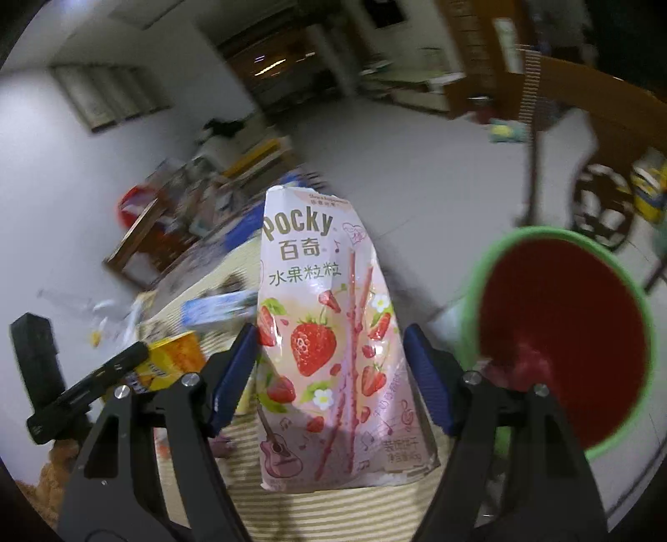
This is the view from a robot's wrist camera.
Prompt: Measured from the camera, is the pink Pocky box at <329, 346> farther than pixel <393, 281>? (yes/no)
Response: no

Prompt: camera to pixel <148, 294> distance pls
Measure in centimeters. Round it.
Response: Close to 74 centimeters.

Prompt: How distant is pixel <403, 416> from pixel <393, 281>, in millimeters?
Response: It comes to 280 millimeters.

